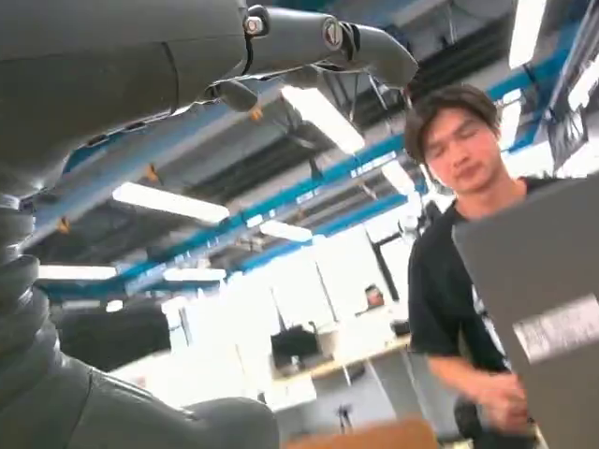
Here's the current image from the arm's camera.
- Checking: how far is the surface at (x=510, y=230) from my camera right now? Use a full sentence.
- The distance between the lens and the surface at (x=510, y=230) is 0.320 metres.
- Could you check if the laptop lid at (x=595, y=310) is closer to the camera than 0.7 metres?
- yes
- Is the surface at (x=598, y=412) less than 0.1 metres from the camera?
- no
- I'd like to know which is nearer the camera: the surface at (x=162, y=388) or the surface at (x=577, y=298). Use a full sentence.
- Comparing how far the surface at (x=162, y=388) and the surface at (x=577, y=298) are from the camera, the nearer is the surface at (x=577, y=298).
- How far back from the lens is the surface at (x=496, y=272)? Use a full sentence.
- The z-distance from the camera to the surface at (x=496, y=272) is 0.327 metres.
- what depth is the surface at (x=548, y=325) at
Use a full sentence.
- The surface at (x=548, y=325) has a depth from the camera of 0.317 metres.
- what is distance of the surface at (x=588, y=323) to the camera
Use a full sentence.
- The scene depth at the surface at (x=588, y=323) is 0.306 metres.
